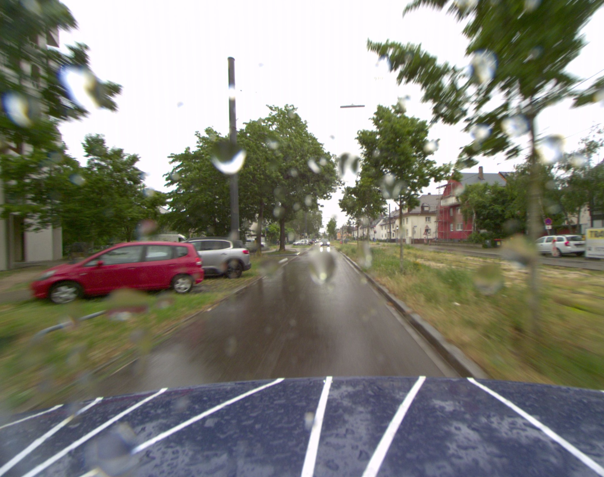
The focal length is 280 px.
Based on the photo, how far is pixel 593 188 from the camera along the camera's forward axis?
20.6 m

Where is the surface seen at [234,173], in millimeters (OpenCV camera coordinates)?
(-3382, -3376, 14807)

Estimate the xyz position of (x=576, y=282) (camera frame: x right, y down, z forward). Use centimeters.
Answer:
(971, 154, 872)

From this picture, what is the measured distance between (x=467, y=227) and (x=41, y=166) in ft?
153

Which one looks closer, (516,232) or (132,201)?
(132,201)

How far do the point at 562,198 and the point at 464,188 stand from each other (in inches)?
596

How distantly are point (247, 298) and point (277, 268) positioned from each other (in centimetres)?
768

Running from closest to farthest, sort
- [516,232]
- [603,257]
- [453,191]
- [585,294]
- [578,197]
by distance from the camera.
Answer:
[585,294] → [603,257] → [578,197] → [516,232] → [453,191]

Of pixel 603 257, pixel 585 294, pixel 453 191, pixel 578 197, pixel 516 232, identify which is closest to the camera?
pixel 585 294

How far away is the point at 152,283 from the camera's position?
25.9 feet

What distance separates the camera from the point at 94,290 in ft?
24.0

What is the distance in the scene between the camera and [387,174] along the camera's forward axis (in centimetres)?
937

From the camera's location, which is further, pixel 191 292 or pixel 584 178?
pixel 584 178

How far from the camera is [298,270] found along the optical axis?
581 inches

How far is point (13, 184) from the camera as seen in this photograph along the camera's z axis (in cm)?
1263

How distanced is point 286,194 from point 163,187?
1131 centimetres

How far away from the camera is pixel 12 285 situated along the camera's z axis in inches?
423

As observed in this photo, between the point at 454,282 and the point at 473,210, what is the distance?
34077mm

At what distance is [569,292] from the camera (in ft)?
23.5

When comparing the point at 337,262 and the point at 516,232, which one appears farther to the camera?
the point at 516,232

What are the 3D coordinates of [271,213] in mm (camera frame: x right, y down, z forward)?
(-2823, -2553, 28046)

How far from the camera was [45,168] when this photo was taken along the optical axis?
41.9 ft

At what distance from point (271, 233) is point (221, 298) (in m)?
51.9
